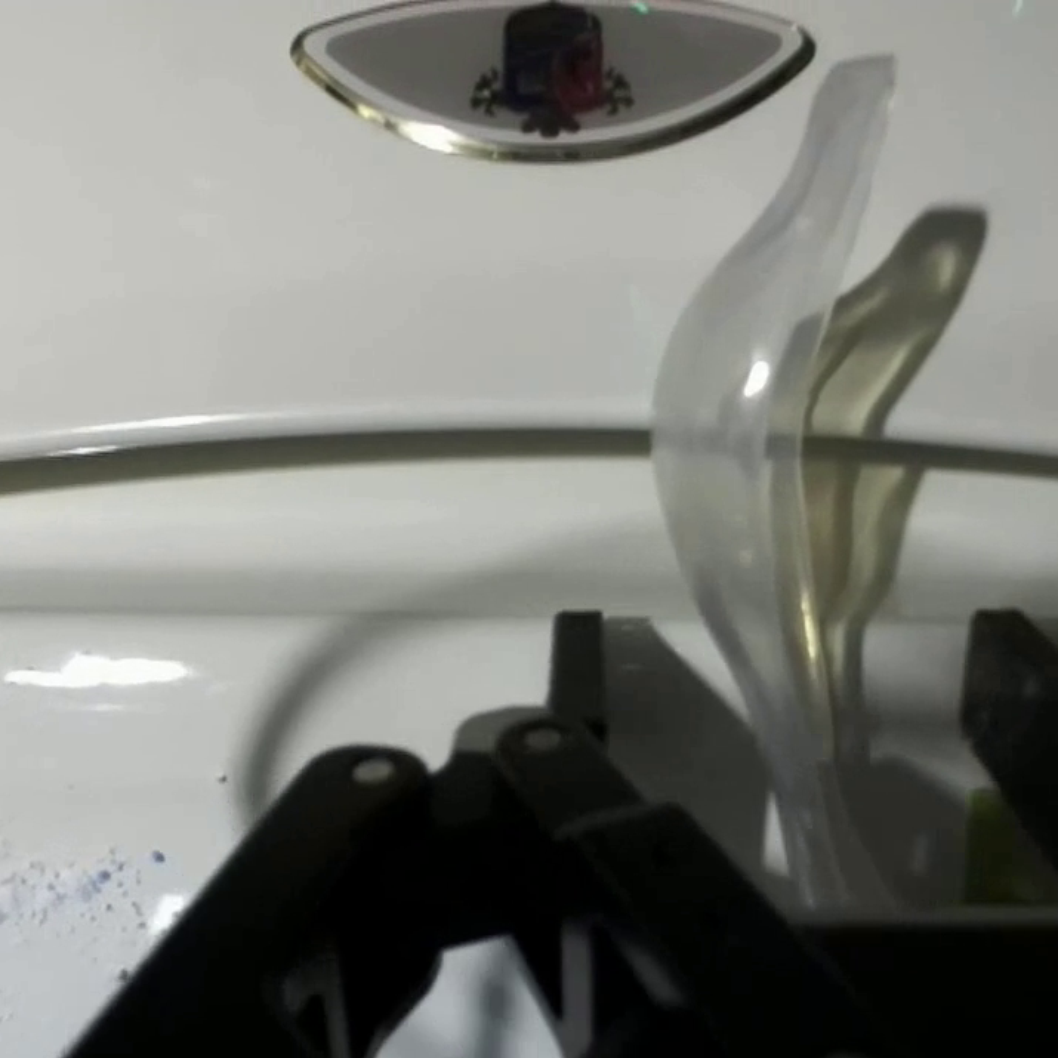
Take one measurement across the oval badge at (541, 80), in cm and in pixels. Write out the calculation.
Real size ≈ 8.7 cm
Endpoints: (314, 80), (787, 80)
Size in the image = 787 - 314 = 473 px
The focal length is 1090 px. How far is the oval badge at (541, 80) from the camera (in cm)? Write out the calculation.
Distance from the camera = focal length * real size / size in the image = 1090 * 8.7 / 473 = 20.0 cm
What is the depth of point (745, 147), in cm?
19.7
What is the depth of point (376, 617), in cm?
17.7
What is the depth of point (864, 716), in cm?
17.4
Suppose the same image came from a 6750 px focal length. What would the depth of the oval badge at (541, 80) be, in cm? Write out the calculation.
Distance from the camera = focal length * real size / size in the image = 6750 * 8.7 / 473 = 124.2 cm
